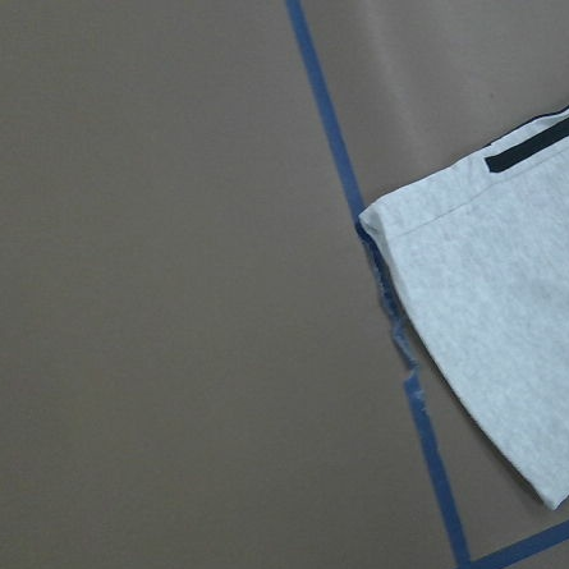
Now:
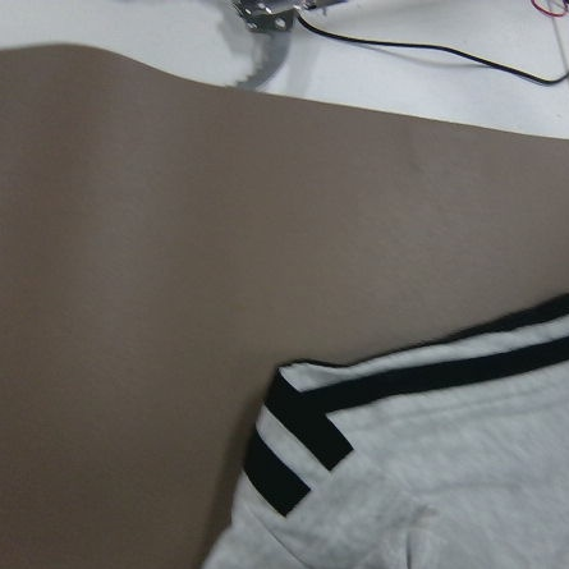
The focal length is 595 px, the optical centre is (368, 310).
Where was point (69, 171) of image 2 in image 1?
[374, 39]
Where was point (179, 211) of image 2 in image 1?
[438, 48]
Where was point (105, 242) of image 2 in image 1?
[412, 76]
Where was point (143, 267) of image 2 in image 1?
[436, 86]
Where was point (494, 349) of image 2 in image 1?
out of view
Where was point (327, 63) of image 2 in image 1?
out of view
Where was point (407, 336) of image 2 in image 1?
out of view
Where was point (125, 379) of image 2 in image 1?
[457, 146]
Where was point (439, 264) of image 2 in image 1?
out of view
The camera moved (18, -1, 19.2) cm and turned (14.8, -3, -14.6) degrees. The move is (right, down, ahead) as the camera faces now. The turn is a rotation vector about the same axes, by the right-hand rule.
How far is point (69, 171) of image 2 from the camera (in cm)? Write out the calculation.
In image 1: (374, 39)
Lens distortion: small
Corrected for the turn = (374, 39) rotated by (-14.8, 3, 14.6) degrees = (448, 219)
Parallax in x = 448 - 69 = 379 px
Pixels from centre = 448 - 368 = 80 px
Depth = (focal length · move right - pixels from centre · move ahead) / parallax = (595 · 18 - 80 · 19.2) / 379 = (10710 - 1536) / 379 = 9174 / 379 = 24.2 cm
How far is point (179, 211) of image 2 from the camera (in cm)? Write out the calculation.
In image 1: (438, 48)
Lens distortion: small
Corrected for the turn = (438, 48) rotated by (-14.8, 3, 14.6) degrees = (505, 241)
Parallax in x = 505 - 179 = 326 px
Pixels from centre = 505 - 368 = 137 px
Depth = (focal length · move right - pixels from centre · move ahead) / parallax = (595 · 18 - 137 · 19.2) / 326 = (10710 - 2630.4) / 326 = 8079.6 / 326 = 24.8 cm
